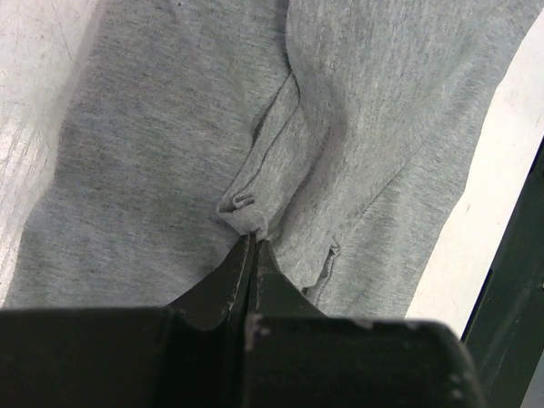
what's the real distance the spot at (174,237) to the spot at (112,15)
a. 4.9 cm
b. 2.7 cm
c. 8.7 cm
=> c
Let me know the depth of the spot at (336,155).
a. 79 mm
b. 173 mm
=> b
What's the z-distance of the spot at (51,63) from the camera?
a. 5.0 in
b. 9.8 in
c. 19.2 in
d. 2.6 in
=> a
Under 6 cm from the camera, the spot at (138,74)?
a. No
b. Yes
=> a
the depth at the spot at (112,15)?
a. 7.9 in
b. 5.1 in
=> b
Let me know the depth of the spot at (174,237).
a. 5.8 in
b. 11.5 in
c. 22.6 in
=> a
